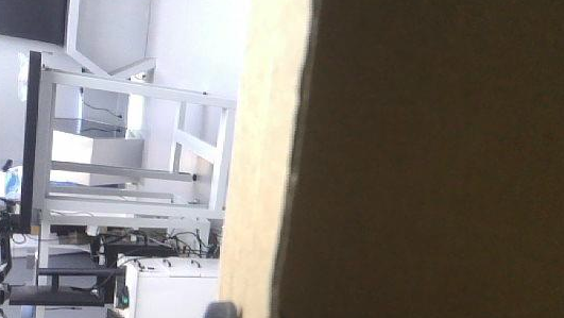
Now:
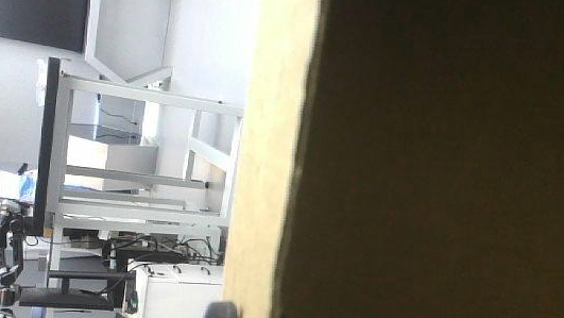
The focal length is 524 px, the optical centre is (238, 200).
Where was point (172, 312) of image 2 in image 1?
[164, 305]
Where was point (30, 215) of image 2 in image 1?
[16, 212]
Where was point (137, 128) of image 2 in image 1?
[122, 121]
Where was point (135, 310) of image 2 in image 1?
[126, 305]
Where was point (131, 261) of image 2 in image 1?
[120, 256]
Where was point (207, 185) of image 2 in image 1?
[195, 177]
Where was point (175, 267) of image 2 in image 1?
[165, 261]
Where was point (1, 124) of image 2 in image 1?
out of view
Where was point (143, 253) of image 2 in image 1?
[133, 248]
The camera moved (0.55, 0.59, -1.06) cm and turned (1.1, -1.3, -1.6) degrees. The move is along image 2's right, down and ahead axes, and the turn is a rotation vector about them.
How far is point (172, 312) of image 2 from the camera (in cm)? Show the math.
Same point in image 1: (164, 305)
Lens distortion: small
With the camera's turn undone = (164, 305) rotated by (-1.1, 1.3, 1.6) degrees = (173, 313)
Disparity in x = 173 - 172 = 1 px, too small to triangulate
Depth by eye ≈ 255.5 cm
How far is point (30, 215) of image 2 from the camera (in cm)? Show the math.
Same point in image 1: (16, 212)
Lens distortion: small
With the camera's turn undone = (16, 212) rotated by (-1.1, 1.3, 1.6) degrees = (29, 216)
Disparity in x = 29 - 30 = -1 px, too small to triangulate
Depth by eye ≈ 237.5 cm
